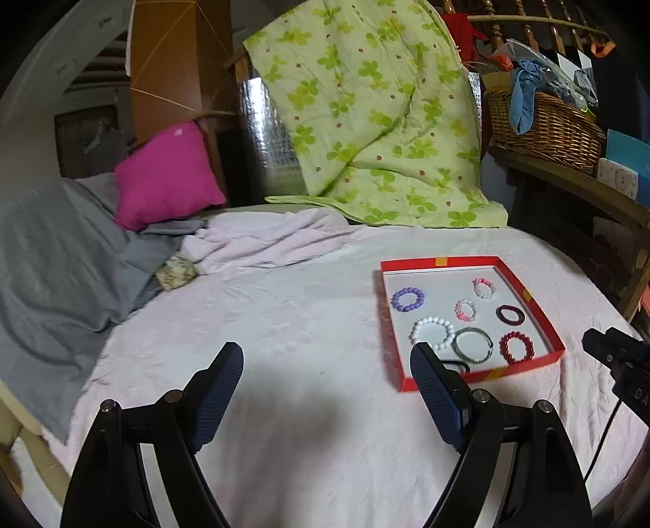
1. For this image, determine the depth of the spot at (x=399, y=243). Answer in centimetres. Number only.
59.3
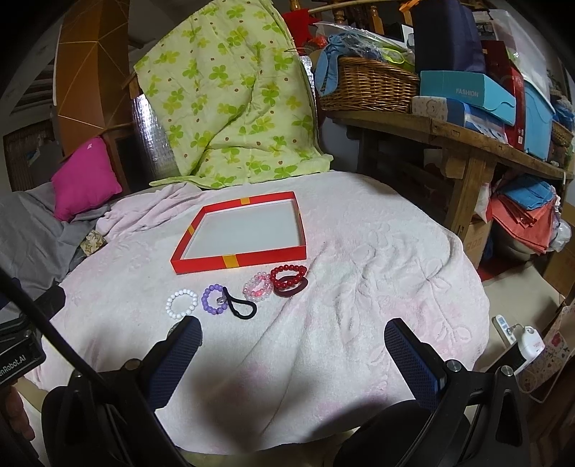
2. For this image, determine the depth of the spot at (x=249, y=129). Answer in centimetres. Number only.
92.2
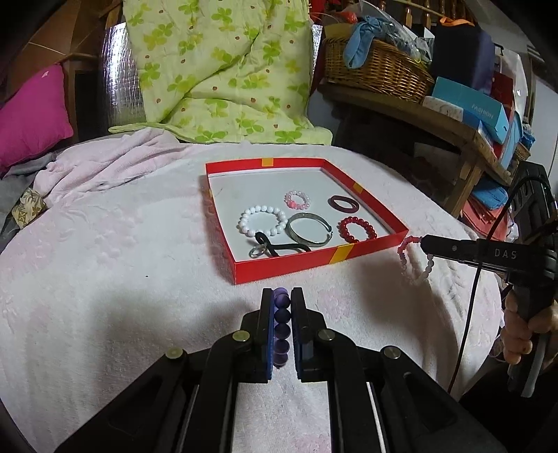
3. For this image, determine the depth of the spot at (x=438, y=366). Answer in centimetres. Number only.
15.2
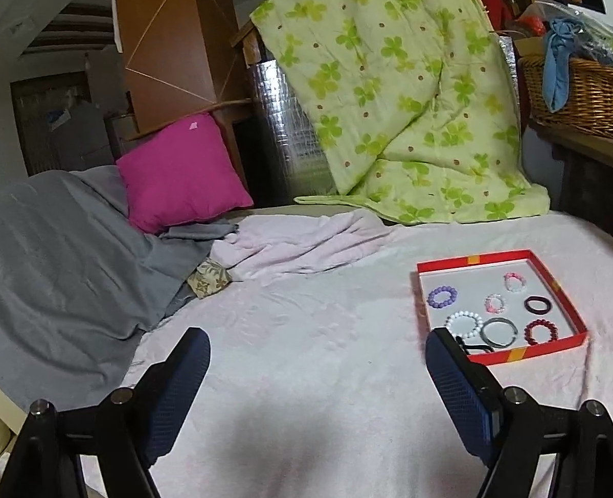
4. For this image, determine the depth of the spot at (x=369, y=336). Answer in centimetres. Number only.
50.6
